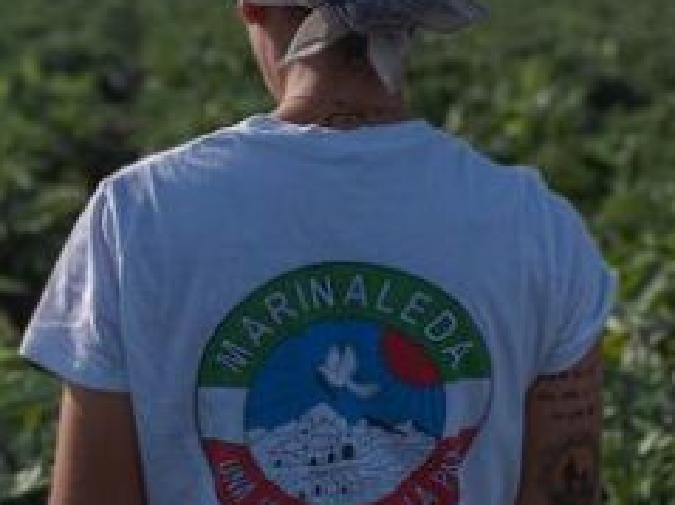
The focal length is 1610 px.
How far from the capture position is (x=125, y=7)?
3207 centimetres

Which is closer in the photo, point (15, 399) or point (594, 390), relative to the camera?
point (594, 390)

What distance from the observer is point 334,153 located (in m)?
1.58

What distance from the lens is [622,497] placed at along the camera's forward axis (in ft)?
12.1

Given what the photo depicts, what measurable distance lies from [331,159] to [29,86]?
1322 cm

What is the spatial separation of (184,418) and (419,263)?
28 centimetres

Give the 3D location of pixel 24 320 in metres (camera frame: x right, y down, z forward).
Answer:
(-1.50, 0.32, 7.67)

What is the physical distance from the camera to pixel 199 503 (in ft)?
5.43

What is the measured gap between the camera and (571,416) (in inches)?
68.0

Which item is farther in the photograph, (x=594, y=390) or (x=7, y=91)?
(x=7, y=91)

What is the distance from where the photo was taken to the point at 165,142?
11452 mm

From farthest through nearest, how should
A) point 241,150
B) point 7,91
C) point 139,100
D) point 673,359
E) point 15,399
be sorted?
point 139,100 > point 7,91 > point 673,359 > point 15,399 > point 241,150

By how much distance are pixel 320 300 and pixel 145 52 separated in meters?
19.8

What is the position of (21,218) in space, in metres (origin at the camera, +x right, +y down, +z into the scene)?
(-1.52, -0.16, 7.74)

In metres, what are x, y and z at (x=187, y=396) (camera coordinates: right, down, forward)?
(-0.15, 0.14, 1.60)

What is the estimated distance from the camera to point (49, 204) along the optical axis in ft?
25.4

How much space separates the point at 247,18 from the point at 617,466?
7.48ft

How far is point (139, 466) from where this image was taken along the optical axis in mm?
1654

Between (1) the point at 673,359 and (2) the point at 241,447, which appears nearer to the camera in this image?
(2) the point at 241,447

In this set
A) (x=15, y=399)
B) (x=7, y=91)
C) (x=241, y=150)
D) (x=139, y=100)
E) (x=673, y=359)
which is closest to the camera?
(x=241, y=150)

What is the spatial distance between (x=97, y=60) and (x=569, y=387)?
59.7 feet

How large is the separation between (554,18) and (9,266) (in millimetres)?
21557

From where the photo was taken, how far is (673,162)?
10492 millimetres
